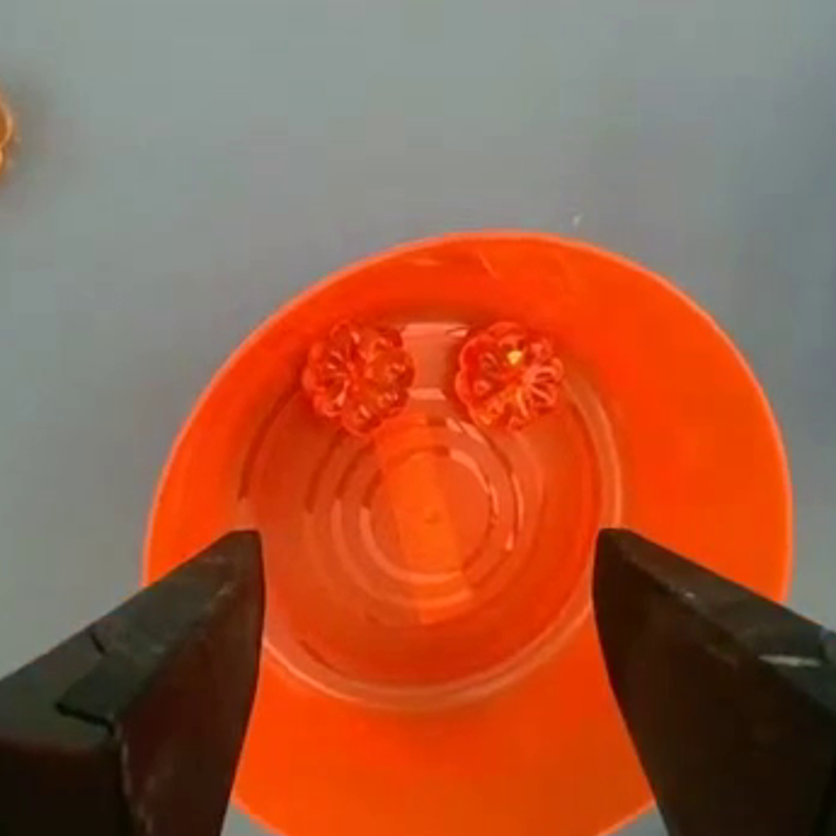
1. The orange bowl at pixel x=466, y=534 right of the gripper? Answer yes or no.
yes
2. What forward distance along the approach axis separates the fingertips from the orange bowl at pixel x=466, y=534?
I'd say 6 centimetres.
